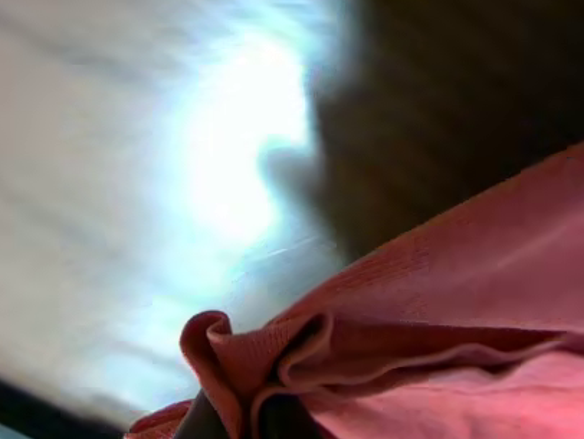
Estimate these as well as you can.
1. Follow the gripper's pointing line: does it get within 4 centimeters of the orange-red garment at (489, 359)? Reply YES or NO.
NO
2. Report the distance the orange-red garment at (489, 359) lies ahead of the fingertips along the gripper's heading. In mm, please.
35 millimeters more.
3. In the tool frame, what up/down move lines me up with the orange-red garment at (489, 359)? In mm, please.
The gripper should go 21 millimeters down.
